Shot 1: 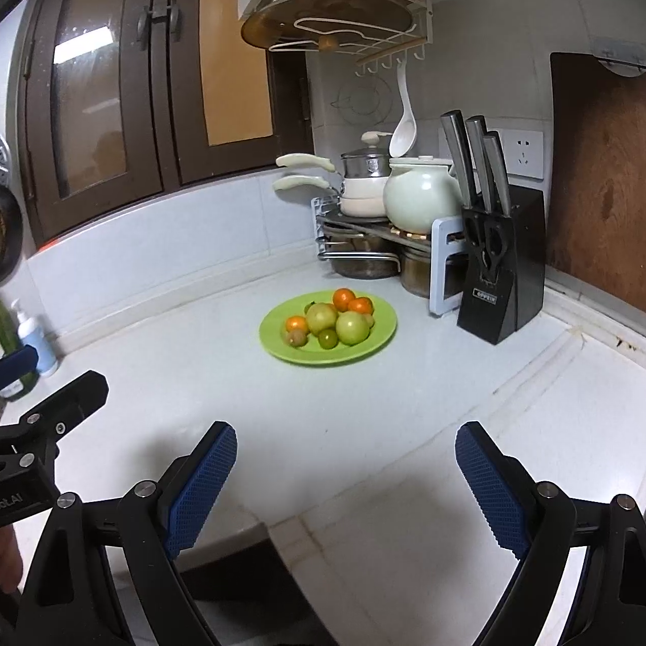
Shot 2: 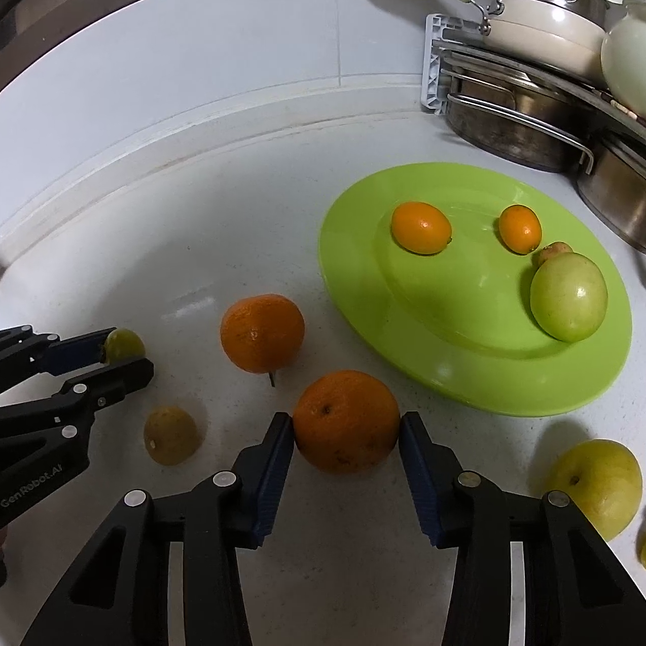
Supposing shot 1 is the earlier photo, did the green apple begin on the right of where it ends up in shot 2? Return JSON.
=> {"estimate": "no"}
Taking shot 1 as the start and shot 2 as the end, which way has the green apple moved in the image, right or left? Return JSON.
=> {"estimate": "right"}
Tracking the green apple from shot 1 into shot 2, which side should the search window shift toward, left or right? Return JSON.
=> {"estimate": "right"}
